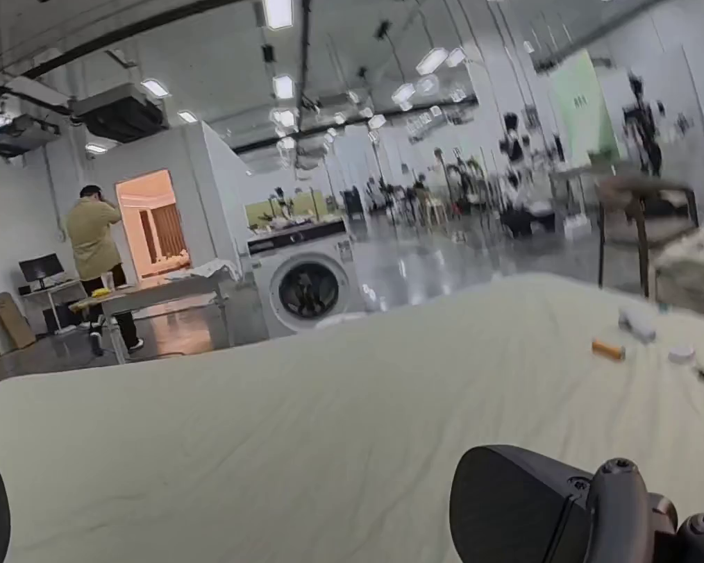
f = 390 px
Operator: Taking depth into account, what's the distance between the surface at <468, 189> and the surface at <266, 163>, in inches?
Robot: 175 in
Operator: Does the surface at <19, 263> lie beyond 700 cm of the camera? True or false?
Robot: False.
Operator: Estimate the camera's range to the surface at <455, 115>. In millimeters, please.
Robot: Maybe 8551 mm.
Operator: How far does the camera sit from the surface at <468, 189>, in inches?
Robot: Approximately 329 in.
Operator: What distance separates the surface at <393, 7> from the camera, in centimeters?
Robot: 796 cm, roughly.
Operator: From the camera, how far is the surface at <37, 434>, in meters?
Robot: Close to 0.67 m.
